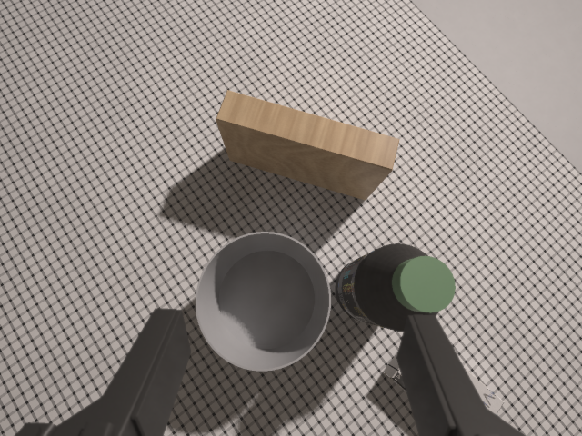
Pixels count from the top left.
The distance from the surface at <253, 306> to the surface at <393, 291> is 14.1 cm.
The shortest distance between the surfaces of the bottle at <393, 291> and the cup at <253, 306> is 1.5 cm.
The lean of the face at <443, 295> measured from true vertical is 90°.
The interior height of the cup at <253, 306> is 6.8 cm.
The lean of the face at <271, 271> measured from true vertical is 90°.
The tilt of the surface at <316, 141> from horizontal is 0°.
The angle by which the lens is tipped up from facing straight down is 14°.
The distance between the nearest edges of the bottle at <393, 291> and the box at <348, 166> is 5.7 cm.
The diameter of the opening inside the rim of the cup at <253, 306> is 9.1 cm.
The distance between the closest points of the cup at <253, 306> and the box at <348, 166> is 6.9 cm.
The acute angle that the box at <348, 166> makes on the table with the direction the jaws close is 15°.
